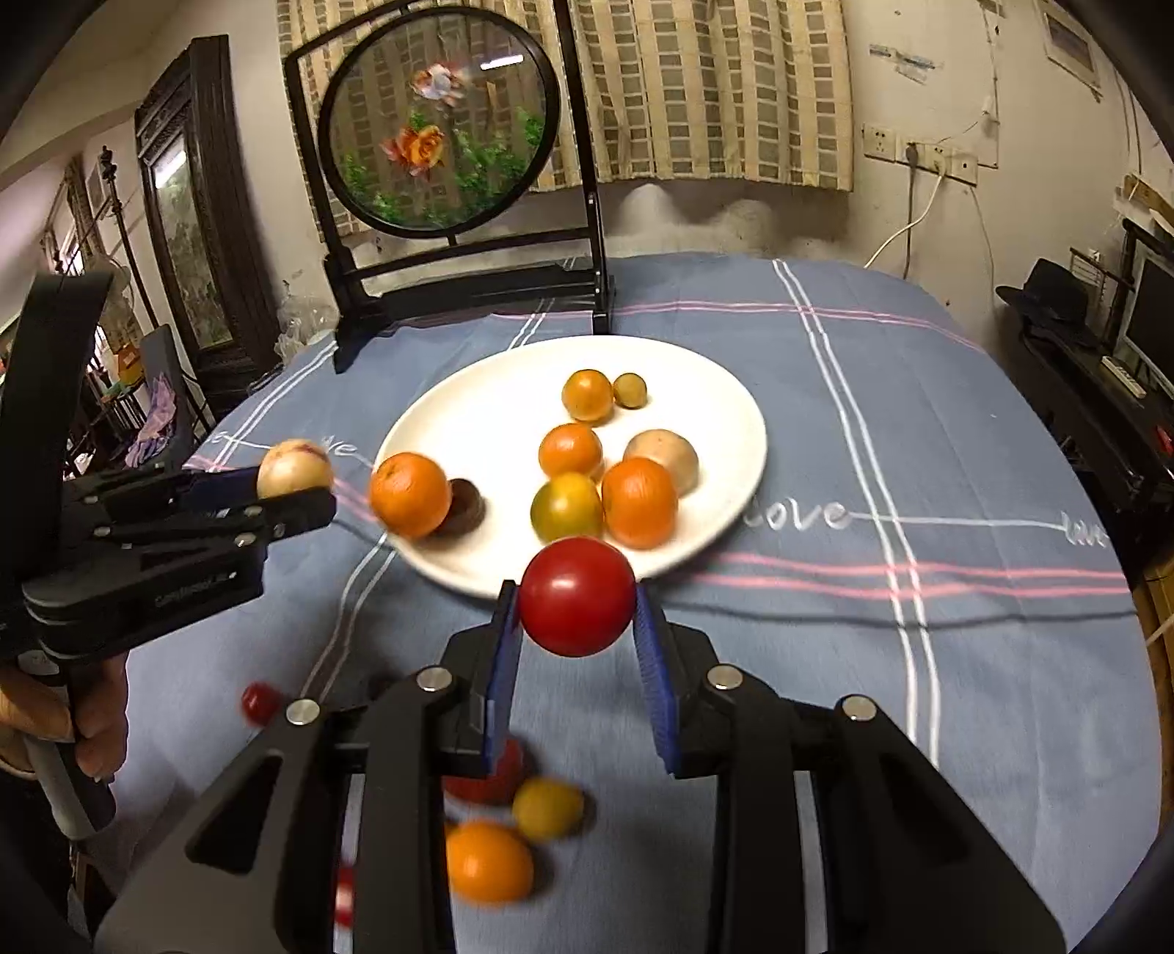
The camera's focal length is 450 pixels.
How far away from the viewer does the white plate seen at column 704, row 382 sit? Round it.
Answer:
32 cm
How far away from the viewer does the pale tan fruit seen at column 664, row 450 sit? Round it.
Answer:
25 cm
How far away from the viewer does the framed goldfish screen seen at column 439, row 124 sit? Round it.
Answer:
36 cm
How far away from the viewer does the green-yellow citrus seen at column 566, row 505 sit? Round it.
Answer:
23 cm
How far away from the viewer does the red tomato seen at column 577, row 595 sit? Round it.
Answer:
11 cm
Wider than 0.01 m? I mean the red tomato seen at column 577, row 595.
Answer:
Yes
